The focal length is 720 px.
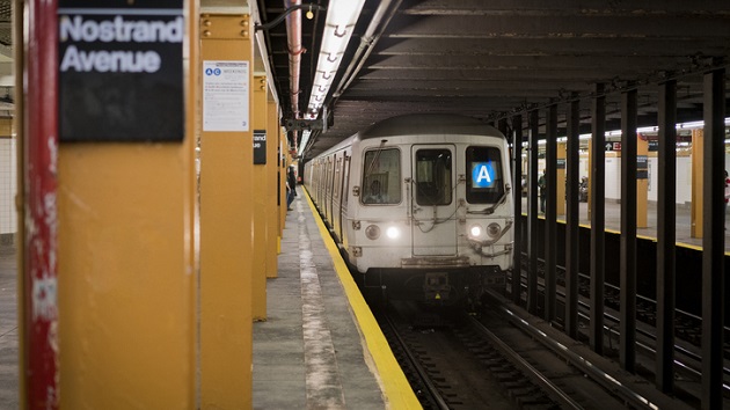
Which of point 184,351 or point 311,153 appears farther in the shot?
point 311,153

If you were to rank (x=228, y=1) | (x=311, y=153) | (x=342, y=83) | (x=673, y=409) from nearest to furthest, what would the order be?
1. (x=228, y=1)
2. (x=673, y=409)
3. (x=342, y=83)
4. (x=311, y=153)

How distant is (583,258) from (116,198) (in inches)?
623

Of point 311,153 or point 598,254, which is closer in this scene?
point 598,254

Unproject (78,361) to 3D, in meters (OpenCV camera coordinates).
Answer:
(-0.99, 0.54, 2.47)

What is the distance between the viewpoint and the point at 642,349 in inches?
392

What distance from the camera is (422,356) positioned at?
9.29m

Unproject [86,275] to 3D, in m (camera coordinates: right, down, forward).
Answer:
(-0.95, 0.24, 2.45)

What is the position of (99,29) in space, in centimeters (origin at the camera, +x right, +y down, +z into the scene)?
(-87, -57, 234)

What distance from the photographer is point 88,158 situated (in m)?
2.40

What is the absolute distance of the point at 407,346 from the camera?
9.45 metres

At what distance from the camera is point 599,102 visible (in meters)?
9.20

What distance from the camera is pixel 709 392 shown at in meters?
6.96

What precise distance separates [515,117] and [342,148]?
3105 mm

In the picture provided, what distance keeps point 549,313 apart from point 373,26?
650cm

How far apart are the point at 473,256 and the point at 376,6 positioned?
4.70m

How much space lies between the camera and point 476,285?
9984 mm

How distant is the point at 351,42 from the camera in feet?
24.7

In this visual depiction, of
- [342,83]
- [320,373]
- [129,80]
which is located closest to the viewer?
[129,80]

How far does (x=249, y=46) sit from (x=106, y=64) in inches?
90.1

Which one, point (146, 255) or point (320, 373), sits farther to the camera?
point (320, 373)

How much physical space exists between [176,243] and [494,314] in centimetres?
990

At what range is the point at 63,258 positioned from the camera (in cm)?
243
